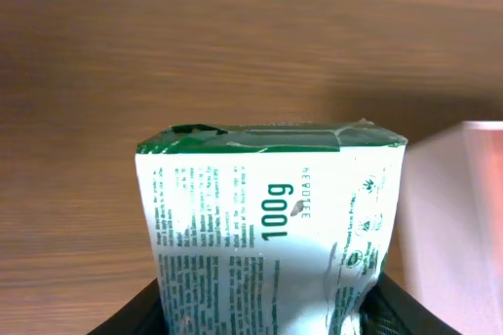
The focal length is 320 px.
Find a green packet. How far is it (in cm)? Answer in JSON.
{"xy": [270, 195], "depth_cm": 6.3}
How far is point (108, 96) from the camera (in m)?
0.259
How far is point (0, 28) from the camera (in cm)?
25.7
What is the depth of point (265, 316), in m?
0.069
